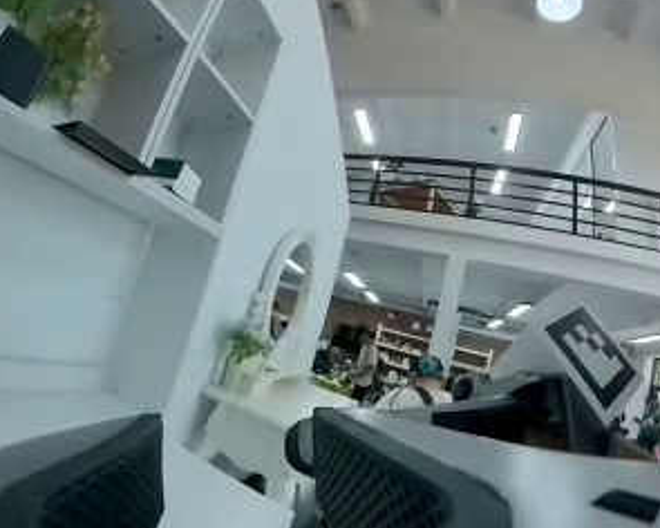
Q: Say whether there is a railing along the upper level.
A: Yes, a dark railing runs along the upper level.
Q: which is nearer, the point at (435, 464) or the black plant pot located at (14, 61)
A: the point at (435, 464)
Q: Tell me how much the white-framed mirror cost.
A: Can't tell from the photo.
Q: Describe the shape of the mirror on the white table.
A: The mirror is oval.
